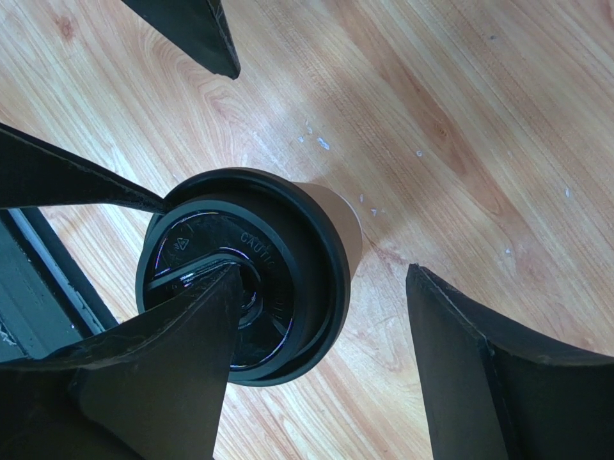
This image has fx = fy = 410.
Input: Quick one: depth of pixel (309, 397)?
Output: The distance between the lens and pixel (309, 397) is 27.2 cm.
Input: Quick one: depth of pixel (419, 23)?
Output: The distance between the lens and pixel (419, 23) is 20.6 cm.
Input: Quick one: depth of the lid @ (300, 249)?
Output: The distance between the lens and the lid @ (300, 249) is 14.4 cm.
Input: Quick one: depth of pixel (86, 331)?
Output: The distance between the lens and pixel (86, 331) is 33.7 cm.
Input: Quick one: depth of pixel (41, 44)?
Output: The distance between the lens and pixel (41, 44) is 29.3 cm.
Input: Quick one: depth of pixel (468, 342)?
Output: The distance between the lens and pixel (468, 342) is 8.2 cm.
